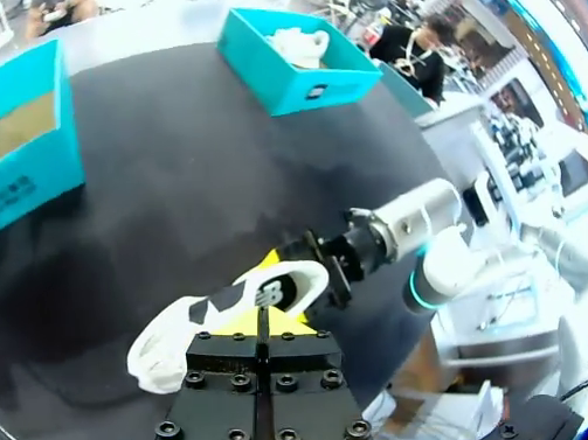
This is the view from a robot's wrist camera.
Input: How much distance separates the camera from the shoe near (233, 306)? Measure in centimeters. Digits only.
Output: 27.3
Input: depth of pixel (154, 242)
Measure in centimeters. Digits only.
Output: 33.4
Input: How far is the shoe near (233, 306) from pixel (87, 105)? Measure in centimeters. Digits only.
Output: 48.8
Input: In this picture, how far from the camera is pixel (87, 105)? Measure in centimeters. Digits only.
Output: 33.2
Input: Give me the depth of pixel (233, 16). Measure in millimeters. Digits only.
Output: 435
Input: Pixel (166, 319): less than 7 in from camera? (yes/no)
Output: no
